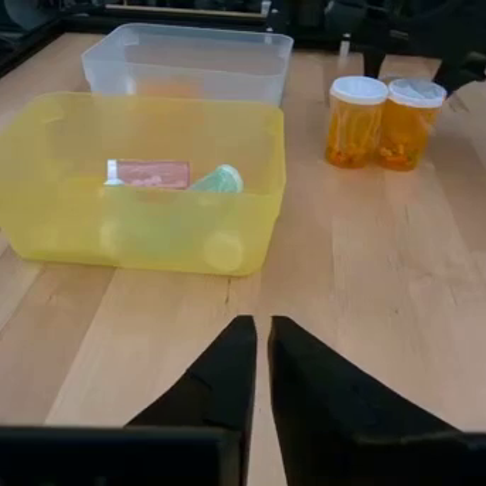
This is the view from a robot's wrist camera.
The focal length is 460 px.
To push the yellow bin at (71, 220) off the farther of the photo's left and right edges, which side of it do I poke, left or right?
left
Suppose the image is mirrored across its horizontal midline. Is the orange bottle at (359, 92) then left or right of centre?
right
